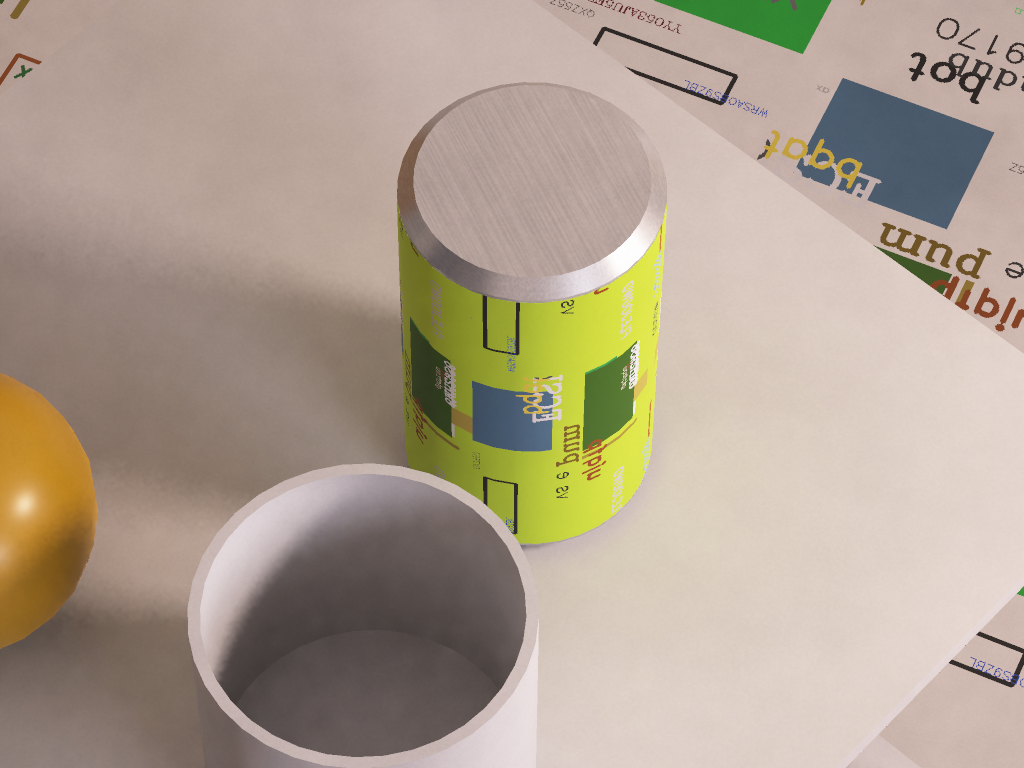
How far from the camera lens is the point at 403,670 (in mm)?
1023

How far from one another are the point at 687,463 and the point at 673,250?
70mm

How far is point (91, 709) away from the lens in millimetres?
1021

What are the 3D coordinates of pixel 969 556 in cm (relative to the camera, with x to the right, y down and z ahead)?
(12.1, 4.6, 104.8)

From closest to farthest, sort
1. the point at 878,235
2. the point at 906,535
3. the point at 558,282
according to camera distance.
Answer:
1. the point at 558,282
2. the point at 906,535
3. the point at 878,235

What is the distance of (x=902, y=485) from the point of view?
3.477 feet

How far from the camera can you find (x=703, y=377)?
1078 mm

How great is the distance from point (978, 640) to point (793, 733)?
0.611 m

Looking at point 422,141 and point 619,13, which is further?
point 619,13

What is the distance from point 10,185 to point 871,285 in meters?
0.243

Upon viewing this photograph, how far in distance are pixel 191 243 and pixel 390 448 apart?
0.088 m

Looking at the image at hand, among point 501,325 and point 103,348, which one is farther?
point 103,348

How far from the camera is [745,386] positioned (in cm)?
107.7

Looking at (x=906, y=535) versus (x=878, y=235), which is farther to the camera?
(x=878, y=235)

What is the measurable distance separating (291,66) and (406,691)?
20.9 cm

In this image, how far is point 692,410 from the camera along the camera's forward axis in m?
1.073

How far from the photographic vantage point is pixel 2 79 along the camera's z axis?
1.773 meters

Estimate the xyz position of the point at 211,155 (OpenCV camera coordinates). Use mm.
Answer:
(-85, -65, 1119)

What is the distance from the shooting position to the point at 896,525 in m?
1.053

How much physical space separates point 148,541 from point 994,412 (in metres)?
0.231

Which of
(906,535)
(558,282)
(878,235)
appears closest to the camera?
(558,282)

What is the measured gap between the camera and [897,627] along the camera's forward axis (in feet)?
3.398

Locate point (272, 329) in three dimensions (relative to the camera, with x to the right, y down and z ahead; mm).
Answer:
(-66, -15, 1086)
